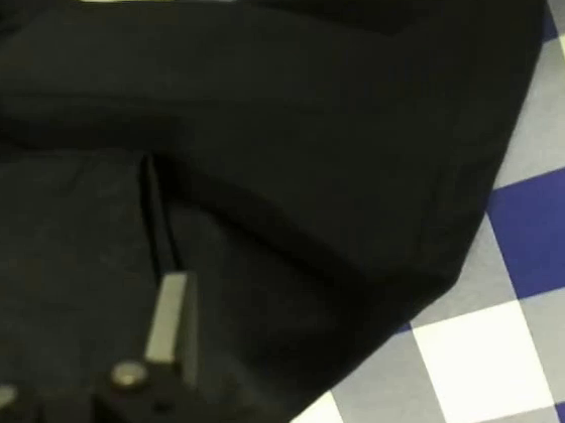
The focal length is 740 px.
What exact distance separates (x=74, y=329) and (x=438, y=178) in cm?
16.3

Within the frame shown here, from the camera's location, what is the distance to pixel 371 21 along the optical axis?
0.25 meters

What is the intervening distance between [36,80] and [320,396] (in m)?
0.16

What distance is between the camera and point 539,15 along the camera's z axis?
23.6 centimetres

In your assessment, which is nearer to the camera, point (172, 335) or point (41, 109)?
point (172, 335)

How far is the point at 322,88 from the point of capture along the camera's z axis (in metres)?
0.26

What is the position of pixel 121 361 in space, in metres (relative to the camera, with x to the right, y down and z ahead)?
(-0.068, 0.064, 0.311)

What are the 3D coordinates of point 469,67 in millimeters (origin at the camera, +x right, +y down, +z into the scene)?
(60, -46, 242)

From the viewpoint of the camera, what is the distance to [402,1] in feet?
0.82

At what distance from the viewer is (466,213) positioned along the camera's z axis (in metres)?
0.26

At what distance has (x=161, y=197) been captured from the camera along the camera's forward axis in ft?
0.90

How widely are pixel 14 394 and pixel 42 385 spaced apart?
9.19 inches

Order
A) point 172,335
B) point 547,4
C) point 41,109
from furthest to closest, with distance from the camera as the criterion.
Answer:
point 41,109 > point 547,4 > point 172,335

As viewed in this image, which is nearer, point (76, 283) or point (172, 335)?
point (172, 335)

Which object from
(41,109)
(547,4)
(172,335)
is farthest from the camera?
(41,109)

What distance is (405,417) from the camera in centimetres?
30.0

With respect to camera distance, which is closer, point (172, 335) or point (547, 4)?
point (172, 335)

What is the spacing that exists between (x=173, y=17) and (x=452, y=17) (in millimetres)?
96

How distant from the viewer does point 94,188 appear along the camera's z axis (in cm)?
27.2

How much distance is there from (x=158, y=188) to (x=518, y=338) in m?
0.14

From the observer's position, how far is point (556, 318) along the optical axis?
0.905ft

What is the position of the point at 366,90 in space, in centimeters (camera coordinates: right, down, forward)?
(2.8, -4.1, 25.2)

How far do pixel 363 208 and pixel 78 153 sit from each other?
0.11 m
